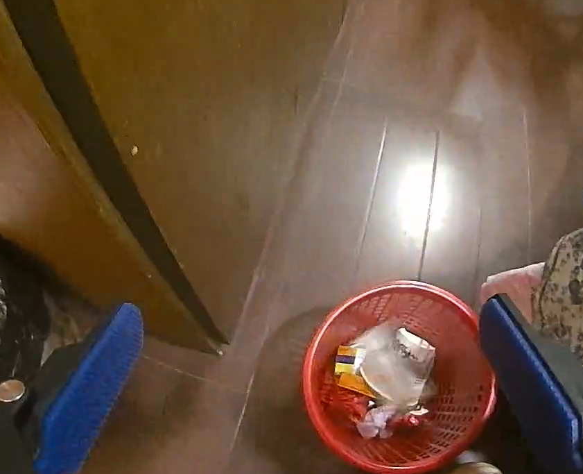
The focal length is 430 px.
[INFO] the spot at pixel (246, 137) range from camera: 13.2 inches
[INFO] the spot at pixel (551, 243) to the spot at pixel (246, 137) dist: 24.6 inches
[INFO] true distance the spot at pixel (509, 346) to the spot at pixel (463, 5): 44.8 inches
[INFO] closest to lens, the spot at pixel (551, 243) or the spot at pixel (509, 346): The spot at pixel (509, 346)
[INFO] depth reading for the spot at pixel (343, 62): 32.7 inches
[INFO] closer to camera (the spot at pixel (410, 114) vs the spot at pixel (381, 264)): The spot at pixel (381, 264)
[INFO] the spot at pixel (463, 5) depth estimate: 37.2 inches
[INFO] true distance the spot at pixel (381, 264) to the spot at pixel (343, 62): 17.4 inches
